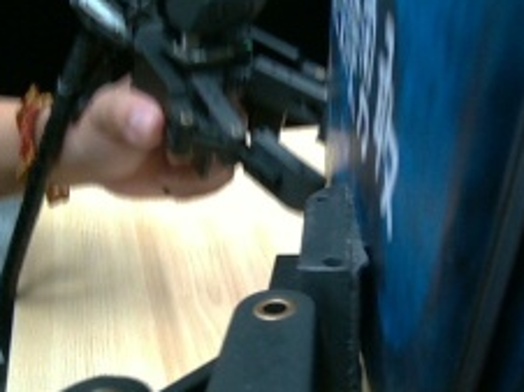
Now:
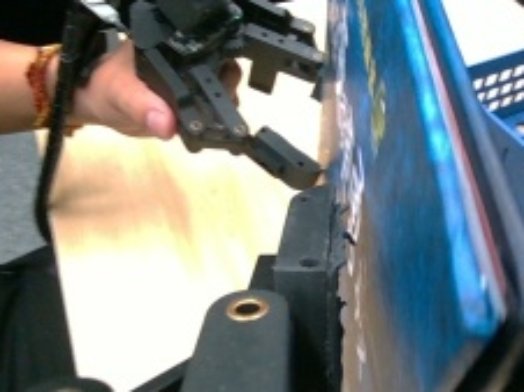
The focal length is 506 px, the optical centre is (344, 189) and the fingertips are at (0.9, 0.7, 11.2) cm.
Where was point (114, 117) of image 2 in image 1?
[99, 145]
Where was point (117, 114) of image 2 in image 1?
[102, 140]
